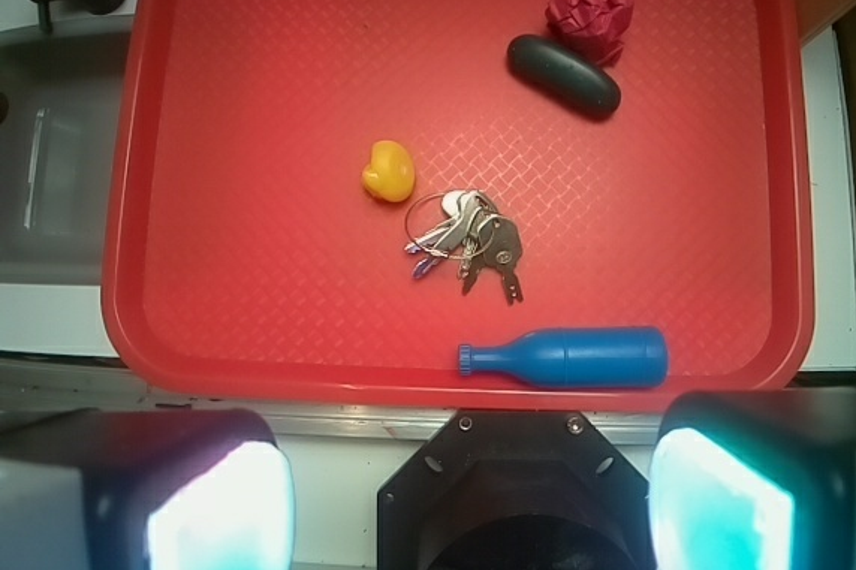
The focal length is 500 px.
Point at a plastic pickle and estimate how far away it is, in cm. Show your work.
Pixel: (563, 77)
Endpoints: (509, 44), (616, 106)
Size in the image = sqrt((616 - 509)^2 + (106 - 44)^2) = 124 px
Real size ≈ 7.3 cm
Depth = focal length * real size / size in the image = 500 * 7.3 / 124 = 29.4 cm
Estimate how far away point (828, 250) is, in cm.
28.6
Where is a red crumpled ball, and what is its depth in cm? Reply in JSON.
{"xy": [591, 17], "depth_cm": 27.8}
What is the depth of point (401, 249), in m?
0.289
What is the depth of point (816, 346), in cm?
28.1
